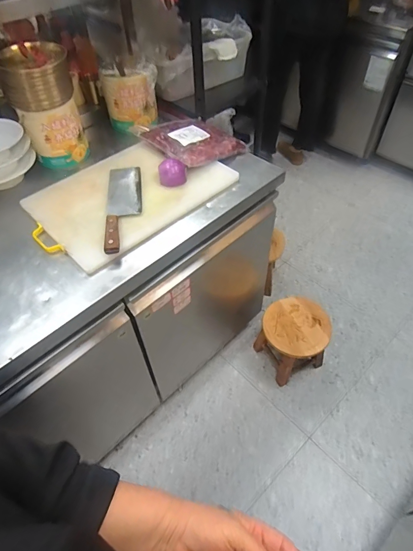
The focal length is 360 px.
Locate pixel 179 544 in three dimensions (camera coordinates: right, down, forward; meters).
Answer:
(-0.026, 0.253, 0.341)

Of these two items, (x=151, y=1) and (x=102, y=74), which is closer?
(x=102, y=74)

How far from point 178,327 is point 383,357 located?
88.9 centimetres

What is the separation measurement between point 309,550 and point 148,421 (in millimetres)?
655

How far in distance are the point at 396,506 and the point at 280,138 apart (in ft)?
6.695

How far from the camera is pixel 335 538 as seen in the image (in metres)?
1.122

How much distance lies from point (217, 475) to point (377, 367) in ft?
2.534

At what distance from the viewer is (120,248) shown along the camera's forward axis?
31.73 inches

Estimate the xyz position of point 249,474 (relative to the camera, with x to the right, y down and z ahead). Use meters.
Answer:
(0.147, 0.679, 1.240)

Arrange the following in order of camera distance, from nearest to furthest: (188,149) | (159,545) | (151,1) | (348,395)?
(159,545)
(188,149)
(151,1)
(348,395)

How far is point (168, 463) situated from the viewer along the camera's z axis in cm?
127.2

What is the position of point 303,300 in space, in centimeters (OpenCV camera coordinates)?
(38.3, 10.0, 143.1)

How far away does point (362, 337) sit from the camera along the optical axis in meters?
1.578

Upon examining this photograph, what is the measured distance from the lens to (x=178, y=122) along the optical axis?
1.097 metres

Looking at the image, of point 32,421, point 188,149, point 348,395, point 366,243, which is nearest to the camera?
point 32,421

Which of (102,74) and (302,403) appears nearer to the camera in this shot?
(102,74)

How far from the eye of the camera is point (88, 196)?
2.956 feet

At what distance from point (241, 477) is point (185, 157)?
1052 millimetres

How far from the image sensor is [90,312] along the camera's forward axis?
742 millimetres

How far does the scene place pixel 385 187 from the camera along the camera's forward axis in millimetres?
2247

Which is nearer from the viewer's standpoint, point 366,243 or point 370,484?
point 370,484

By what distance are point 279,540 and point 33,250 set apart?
2.402 ft

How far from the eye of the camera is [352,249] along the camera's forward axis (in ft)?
6.179
